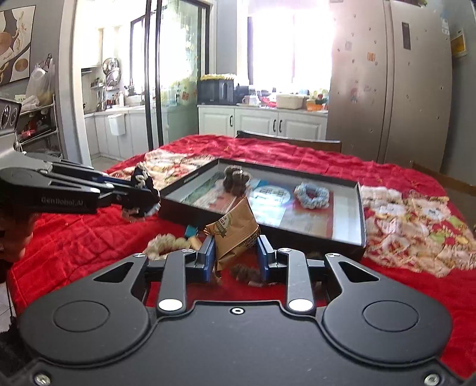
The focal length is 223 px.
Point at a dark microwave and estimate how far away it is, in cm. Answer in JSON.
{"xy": [215, 90], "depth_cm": 213.4}
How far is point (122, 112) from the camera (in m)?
2.683
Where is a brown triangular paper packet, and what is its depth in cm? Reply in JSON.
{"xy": [232, 233], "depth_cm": 13.9}
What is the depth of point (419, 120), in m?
1.037
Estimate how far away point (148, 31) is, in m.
1.535
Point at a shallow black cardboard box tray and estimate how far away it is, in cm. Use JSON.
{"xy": [361, 213], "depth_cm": 30.0}
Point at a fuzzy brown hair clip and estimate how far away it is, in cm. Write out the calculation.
Position in the image: (234, 179)
Edge pixels: (224, 177), (247, 184)
Apparent span = √((247 - 224)² + (184 - 177)²) = 24 px
Actual span ≈ 4.6 cm
Distance from the camera = focal length × actual span / apparent span = 223 × 4.6 / 24 = 42.7 cm
